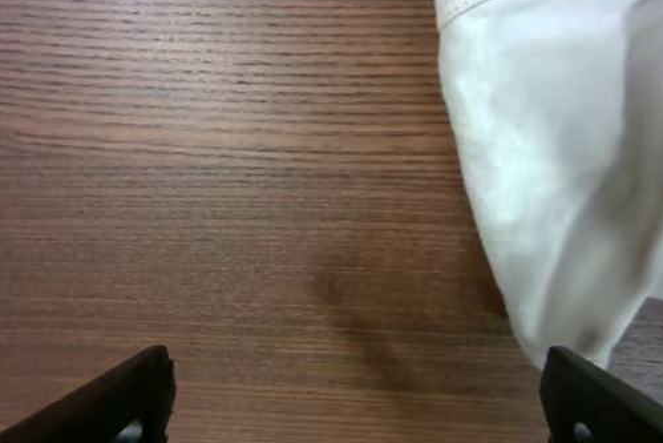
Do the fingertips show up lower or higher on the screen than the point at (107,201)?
lower
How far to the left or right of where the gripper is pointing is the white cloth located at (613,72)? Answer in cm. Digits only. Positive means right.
+7.5
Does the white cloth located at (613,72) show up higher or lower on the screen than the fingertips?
higher
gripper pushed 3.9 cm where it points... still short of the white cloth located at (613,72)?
yep
